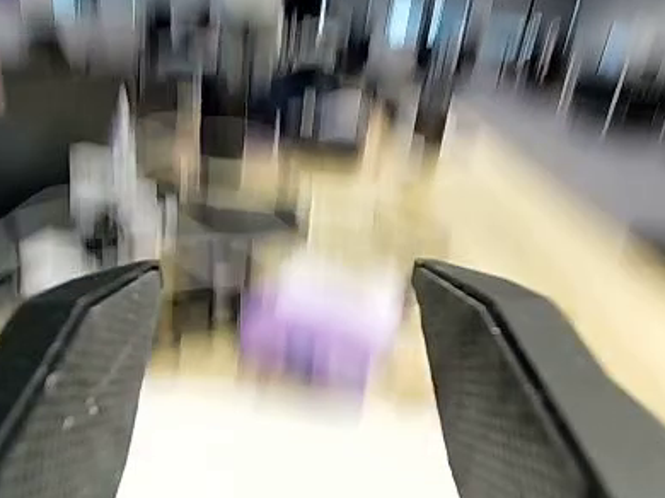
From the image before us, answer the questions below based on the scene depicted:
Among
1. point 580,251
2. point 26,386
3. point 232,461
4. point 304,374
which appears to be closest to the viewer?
point 26,386

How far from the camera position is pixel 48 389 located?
59 mm

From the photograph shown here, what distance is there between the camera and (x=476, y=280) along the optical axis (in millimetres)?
85

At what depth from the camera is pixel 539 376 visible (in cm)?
6.4

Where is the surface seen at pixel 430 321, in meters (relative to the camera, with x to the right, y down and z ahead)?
(0.018, 0.013, 0.096)

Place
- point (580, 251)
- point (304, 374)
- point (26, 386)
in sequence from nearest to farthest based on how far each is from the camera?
point (26, 386) < point (304, 374) < point (580, 251)

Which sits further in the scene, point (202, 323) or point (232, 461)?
point (202, 323)

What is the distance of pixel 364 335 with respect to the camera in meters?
0.42

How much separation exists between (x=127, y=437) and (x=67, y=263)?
48.7 centimetres

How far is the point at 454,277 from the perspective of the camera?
3.49 inches

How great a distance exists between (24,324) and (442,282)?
6.5cm

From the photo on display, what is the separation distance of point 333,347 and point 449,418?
1.083ft

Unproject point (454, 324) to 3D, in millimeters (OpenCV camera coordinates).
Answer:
(19, 12, 84)

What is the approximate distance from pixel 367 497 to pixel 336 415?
0.07 meters

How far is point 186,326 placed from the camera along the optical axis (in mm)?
479

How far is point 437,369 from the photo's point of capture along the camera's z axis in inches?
3.67

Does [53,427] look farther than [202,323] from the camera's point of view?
No

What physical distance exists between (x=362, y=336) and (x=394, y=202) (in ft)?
1.82

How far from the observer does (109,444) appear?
7.7 centimetres

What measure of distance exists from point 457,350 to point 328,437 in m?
0.31

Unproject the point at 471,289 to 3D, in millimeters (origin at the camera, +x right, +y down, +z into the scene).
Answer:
(21, 6, 82)

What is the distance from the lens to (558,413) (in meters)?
0.06
